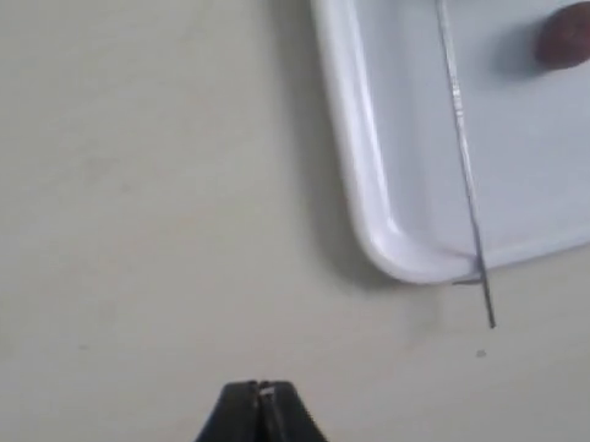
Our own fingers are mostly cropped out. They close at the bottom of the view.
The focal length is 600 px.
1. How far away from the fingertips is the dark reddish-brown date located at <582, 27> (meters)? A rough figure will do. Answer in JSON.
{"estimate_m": 0.20}
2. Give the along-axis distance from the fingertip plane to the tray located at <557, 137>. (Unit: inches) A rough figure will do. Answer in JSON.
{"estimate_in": 6}
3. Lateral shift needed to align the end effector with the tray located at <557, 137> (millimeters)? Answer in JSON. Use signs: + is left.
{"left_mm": -125}
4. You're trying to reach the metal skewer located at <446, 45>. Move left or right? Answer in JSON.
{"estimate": "right"}
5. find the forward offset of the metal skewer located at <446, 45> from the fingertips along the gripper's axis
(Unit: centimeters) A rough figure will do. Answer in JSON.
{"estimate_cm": 16}
